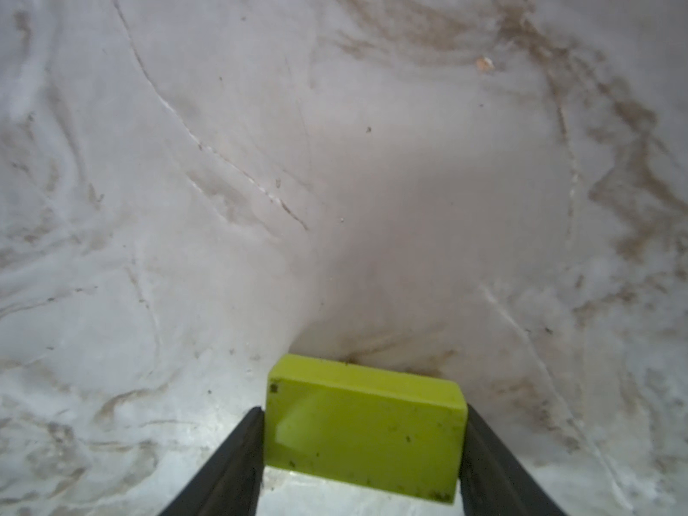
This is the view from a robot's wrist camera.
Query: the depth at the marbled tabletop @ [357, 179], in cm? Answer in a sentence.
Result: It's roughly 10cm from the lens.
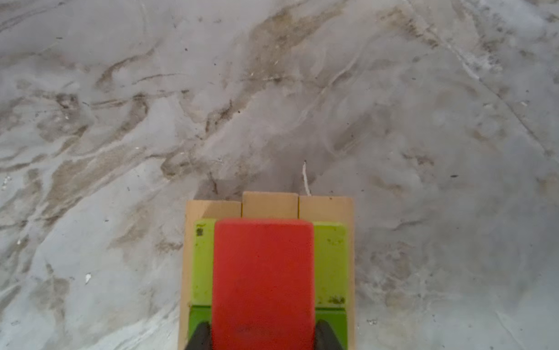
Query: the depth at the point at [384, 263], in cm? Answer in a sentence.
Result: It's roughly 15cm from the lens.
